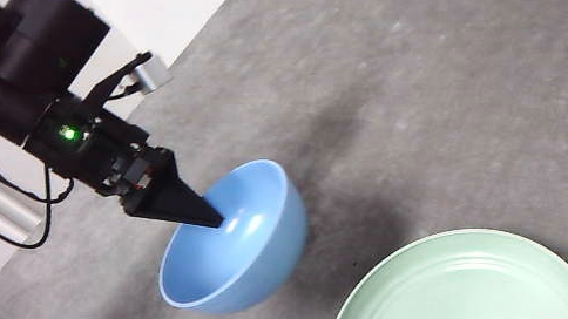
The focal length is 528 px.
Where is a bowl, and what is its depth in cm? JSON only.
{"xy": [236, 235], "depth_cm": 48.8}
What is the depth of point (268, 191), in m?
0.466
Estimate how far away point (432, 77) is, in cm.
57.8
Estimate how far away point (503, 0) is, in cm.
60.1
